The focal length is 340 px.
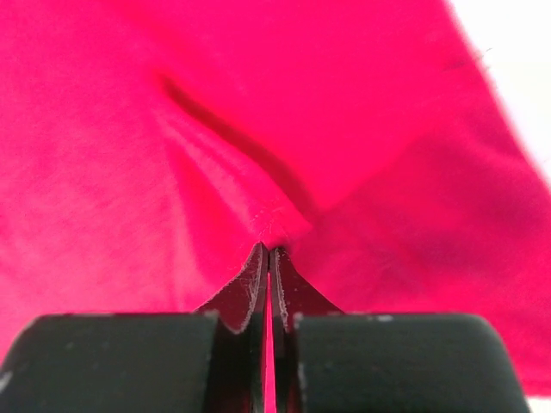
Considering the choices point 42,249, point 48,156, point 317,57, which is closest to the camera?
point 317,57

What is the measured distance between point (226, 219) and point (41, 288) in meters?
0.127

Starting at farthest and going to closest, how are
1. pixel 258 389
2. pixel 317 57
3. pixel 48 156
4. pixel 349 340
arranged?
1. pixel 48 156
2. pixel 317 57
3. pixel 258 389
4. pixel 349 340

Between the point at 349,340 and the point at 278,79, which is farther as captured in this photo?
the point at 278,79

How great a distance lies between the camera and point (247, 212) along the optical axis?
15.5 cm

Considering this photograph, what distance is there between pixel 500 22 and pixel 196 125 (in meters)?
0.120

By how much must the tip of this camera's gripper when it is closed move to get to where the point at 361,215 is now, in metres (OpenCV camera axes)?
(0.041, -0.017, 0.002)

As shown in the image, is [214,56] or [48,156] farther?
[48,156]

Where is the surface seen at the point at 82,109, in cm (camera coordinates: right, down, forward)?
(-8.5, -4.4, 14.9)

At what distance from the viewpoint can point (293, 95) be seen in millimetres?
135

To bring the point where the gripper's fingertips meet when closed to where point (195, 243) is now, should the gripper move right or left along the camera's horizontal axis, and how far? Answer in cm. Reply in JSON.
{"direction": "left", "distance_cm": 3.6}

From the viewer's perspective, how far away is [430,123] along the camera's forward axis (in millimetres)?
132

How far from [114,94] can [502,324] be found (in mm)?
207

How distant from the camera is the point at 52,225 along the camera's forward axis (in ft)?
0.580

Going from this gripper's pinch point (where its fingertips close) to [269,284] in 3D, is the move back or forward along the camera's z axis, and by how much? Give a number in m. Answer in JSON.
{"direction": "back", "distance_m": 0.044}

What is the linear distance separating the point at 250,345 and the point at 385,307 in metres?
0.138

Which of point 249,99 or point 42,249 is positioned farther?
point 42,249

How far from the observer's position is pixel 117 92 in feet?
0.472

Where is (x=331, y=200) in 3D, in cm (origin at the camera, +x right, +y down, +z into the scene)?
(2.5, -0.3, 14.9)

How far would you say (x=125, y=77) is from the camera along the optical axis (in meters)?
0.141

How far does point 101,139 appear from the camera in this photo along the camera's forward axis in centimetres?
15.3

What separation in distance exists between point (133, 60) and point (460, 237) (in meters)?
0.160

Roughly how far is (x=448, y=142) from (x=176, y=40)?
0.115 m

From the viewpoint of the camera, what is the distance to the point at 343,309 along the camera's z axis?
0.171 metres

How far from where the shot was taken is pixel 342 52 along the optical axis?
126mm

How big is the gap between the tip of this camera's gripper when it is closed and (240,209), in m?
0.025

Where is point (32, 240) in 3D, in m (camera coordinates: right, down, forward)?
(-0.133, 0.018, 0.183)
